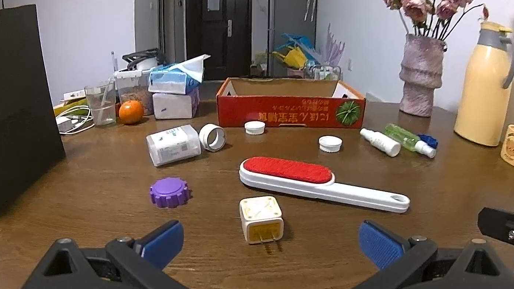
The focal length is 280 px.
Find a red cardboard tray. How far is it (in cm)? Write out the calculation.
Location: (289, 109)
Opposite edges: (216, 102), (365, 104)
Apparent span = √((365 - 216)² + (104 - 102)²) = 149 px
Actual span ≈ 33.1 cm
Distance from the camera = focal length · actual span / apparent span = 280 · 33.1 / 149 = 62.2 cm
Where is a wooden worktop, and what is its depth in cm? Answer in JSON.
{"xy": [458, 181], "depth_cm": 40.4}
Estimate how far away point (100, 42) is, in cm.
238.1
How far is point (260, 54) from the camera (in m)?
4.63
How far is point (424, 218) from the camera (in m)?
0.32
